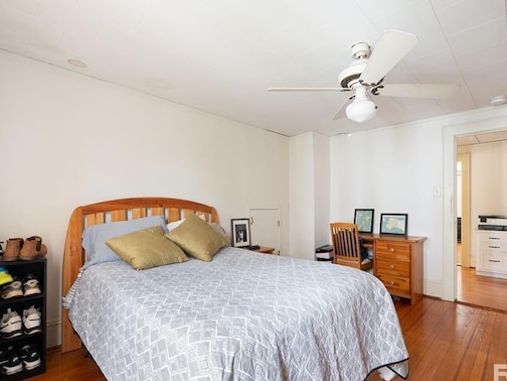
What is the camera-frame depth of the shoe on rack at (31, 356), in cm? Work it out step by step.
Edge pixels: (30, 345), (30, 370)
True span across the view ≈ 18.1 cm
Span in the image = 370 - 345 = 25 px
Focal length ≈ 280 px
Distance = focal length * true span / span in the image = 280 * 18.1 / 25 = 202.7 cm
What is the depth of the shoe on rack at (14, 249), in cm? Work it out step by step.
Edge pixels: (13, 237), (13, 261)
True span across the view ≈ 16.2 cm
Span in the image = 261 - 237 = 24 px
Distance = focal length * true span / span in the image = 280 * 16.2 / 24 = 189.0 cm
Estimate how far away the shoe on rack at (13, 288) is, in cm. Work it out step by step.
Edge pixels: (0, 292), (23, 292)
True span across the view ≈ 16.1 cm
Span in the image = 23 - 0 = 23 px
Distance = focal length * true span / span in the image = 280 * 16.1 / 23 = 196.0 cm
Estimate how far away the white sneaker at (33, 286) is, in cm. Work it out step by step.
Edge pixels: (31, 274), (31, 295)
True span across the view ≈ 14.8 cm
Span in the image = 295 - 274 = 21 px
Distance = focal length * true span / span in the image = 280 * 14.8 / 21 = 197.3 cm
